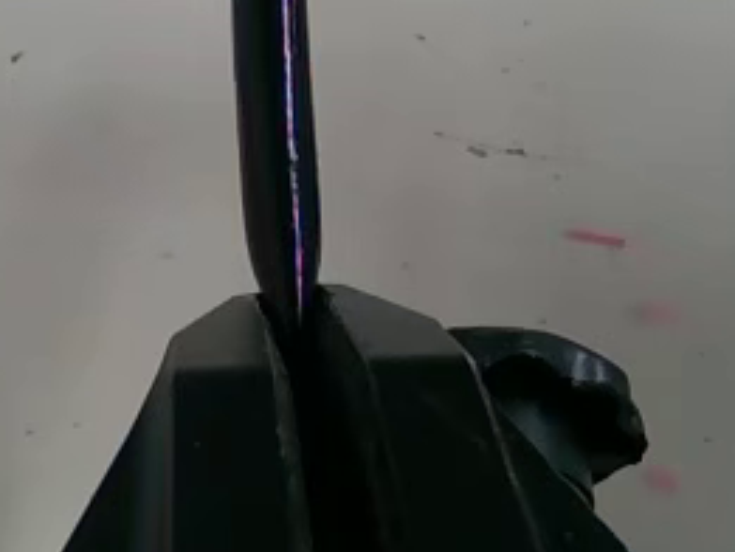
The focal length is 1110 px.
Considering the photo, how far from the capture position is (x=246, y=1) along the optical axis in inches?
3.84

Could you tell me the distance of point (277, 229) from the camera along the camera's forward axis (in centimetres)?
9.7

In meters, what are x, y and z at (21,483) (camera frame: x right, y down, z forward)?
(-0.056, 0.033, 0.174)

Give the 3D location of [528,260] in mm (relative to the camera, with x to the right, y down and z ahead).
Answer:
(29, -3, 213)

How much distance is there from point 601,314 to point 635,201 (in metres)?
0.030

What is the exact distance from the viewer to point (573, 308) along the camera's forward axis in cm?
20.6

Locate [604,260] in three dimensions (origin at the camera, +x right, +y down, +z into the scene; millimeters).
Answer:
(43, -3, 215)

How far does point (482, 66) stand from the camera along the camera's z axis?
0.246m

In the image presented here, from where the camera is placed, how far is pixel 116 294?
0.652ft

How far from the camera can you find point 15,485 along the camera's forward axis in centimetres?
17.4

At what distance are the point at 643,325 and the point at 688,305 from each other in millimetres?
10

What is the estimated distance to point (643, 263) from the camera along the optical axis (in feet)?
0.706

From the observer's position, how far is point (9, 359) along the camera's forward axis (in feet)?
0.618

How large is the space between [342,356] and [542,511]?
0.063ft

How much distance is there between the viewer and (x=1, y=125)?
0.734ft
